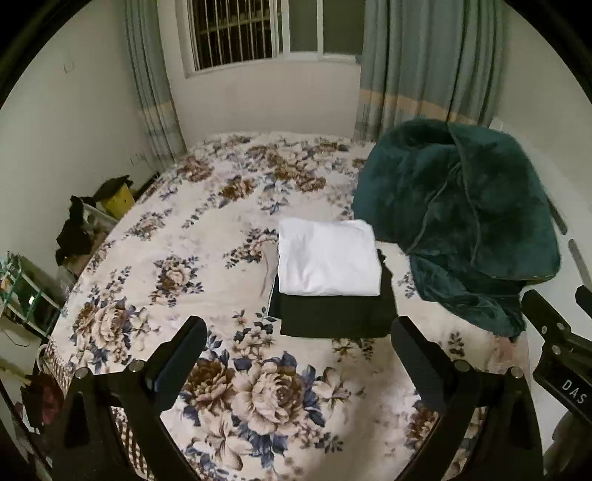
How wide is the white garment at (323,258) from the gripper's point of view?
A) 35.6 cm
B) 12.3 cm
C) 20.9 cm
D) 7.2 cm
C) 20.9 cm
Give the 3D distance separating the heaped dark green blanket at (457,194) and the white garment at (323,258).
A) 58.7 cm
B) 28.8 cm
A) 58.7 cm
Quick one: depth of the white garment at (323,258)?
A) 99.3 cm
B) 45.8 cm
B) 45.8 cm
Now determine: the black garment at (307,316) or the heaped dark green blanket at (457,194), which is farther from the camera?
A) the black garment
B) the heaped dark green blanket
B) the heaped dark green blanket
